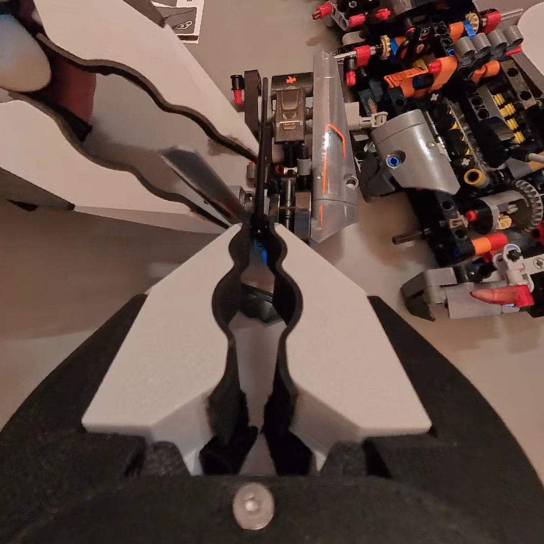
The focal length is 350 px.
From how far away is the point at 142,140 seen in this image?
0.721 feet

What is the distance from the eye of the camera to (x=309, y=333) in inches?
3.30

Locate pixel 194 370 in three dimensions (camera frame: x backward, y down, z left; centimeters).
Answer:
(-7.3, 2.0, 1.6)

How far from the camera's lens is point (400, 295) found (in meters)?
0.198

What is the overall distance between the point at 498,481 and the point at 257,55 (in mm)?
256

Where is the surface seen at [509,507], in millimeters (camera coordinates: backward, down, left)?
(-56, 35, -35)

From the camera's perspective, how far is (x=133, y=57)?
0.403 feet

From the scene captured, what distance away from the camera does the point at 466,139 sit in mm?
184

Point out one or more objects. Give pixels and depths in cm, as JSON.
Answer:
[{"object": "bench", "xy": [18, 295], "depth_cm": 19.6}, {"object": "door sub-assembly", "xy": [297, 153], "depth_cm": 17.7}, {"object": "car chassis", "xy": [475, 135], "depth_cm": 18.7}]

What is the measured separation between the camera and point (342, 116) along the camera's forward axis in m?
0.180

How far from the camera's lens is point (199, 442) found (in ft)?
0.242

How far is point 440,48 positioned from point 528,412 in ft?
0.644

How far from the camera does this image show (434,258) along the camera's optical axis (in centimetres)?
20.2

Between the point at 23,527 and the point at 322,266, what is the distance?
8.5 cm
